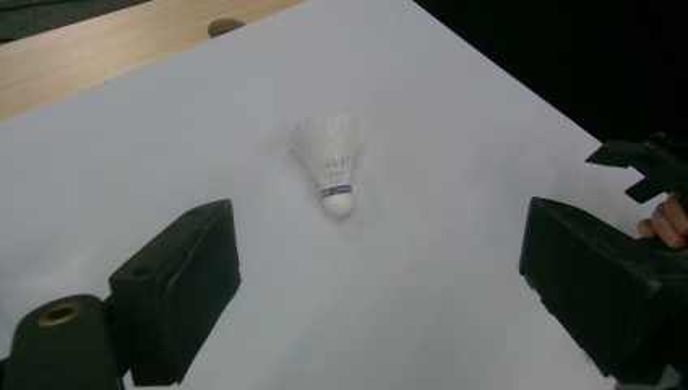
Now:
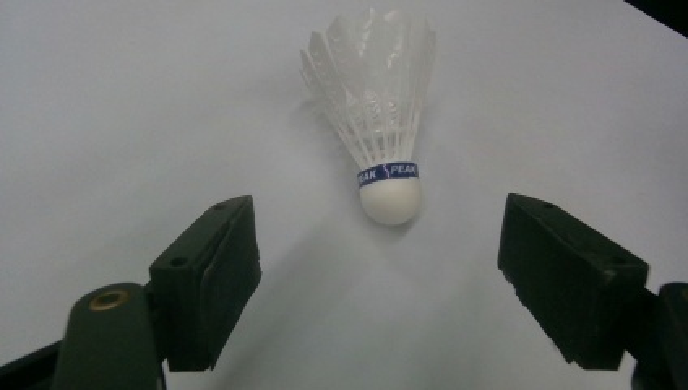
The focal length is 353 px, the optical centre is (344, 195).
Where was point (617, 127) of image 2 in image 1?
[472, 152]
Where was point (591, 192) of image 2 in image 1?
[450, 192]
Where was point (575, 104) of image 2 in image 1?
[448, 139]
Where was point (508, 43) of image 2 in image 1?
[411, 99]
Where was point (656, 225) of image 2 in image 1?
[484, 209]
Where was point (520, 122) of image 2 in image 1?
[413, 153]
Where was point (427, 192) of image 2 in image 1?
[359, 198]
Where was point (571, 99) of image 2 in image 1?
[447, 136]
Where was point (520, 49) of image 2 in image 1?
[418, 104]
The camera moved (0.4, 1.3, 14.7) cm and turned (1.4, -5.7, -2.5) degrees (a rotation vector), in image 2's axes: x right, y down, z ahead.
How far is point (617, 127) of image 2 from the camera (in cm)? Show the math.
Match in image 1: (472, 152)
Lens distortion: small
Corrected for the turn = (472, 152) rotated by (-1.4, 5.7, 2.5) degrees = (515, 166)
Parallax in x = 515 - 617 = -102 px
Pixels from centre = 515 - 344 = 171 px
Depth = (focal length * move right - pixels from centre * move ahead) / parallax = (353 * 0.4 - 171 * 14.7) / (-102) = (141.2 - 2513.7) / (-102) = -2372.5 / (-102) = 23.3 cm
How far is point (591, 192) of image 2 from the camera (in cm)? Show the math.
Match in image 1: (450, 192)
Lens distortion: small
Corrected for the turn = (450, 192) rotated by (-1.4, 5.7, 2.5) degrees = (489, 206)
Parallax in x = 489 - 591 = -102 px
Pixels from centre = 489 - 344 = 145 px
Depth = (focal length * move right - pixels from centre * move ahead) / parallax = (353 * 0.4 - 145 * 14.7) / (-102) = (141.2 - 2131.5) / (-102) = -1990.3 / (-102) = 19.5 cm
